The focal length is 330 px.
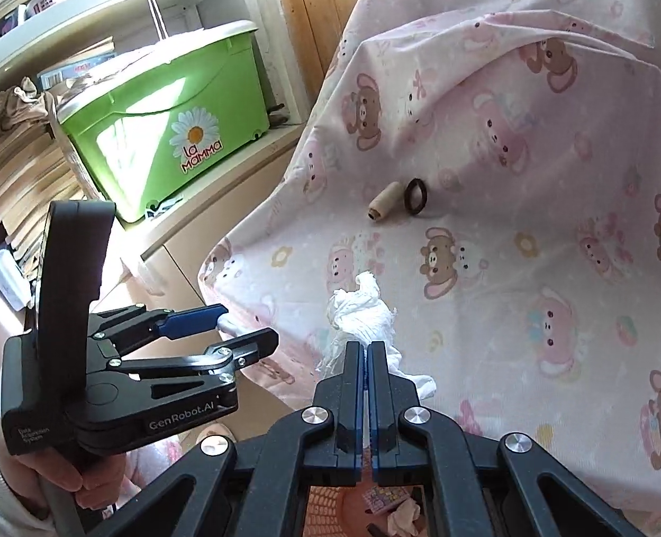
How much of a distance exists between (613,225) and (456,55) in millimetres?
229

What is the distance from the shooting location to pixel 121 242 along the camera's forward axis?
1.534ft

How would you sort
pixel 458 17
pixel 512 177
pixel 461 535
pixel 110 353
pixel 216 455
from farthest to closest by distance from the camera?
pixel 458 17
pixel 512 177
pixel 110 353
pixel 216 455
pixel 461 535

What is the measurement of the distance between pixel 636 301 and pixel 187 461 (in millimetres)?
330

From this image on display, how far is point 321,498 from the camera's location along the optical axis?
0.46m

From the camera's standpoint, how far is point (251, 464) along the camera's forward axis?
0.07m

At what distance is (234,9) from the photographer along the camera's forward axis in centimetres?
58.9

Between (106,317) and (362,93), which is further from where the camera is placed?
(362,93)

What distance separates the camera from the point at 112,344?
0.17 meters

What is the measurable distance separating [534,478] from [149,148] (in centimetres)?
64.3

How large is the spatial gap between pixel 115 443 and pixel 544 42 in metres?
0.38

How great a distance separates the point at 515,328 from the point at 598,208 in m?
0.16

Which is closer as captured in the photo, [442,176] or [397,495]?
[442,176]

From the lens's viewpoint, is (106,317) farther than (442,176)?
No

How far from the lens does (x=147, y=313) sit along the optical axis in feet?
0.68

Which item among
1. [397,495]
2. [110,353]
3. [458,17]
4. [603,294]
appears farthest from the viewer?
[397,495]

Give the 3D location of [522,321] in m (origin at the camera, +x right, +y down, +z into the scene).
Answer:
(0.152, 0.043, 0.224)

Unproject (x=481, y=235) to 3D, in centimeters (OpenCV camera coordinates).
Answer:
(15.6, -3.4, 31.1)

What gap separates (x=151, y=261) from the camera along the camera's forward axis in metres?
0.52

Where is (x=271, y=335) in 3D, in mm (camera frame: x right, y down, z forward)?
(-39, 44, 209)

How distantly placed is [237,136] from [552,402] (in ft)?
2.32

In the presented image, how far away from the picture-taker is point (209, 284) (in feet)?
1.24

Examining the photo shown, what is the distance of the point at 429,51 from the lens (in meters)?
0.25
